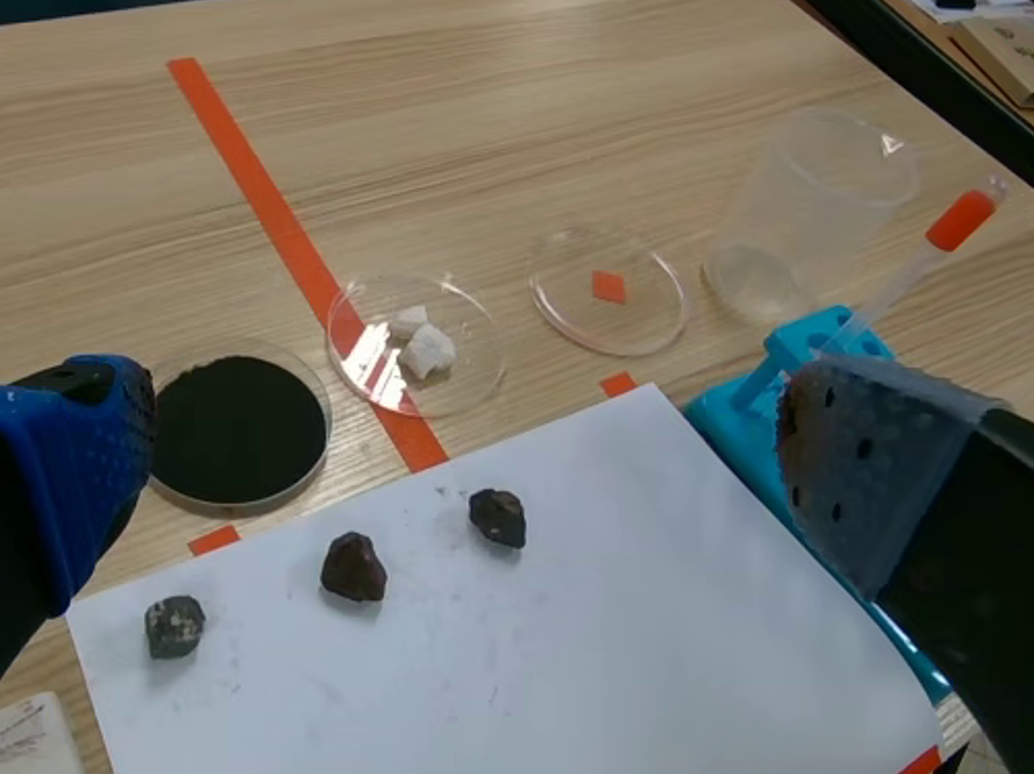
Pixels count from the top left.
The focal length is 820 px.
width of the dark rock at (174, 622) ... 21mm
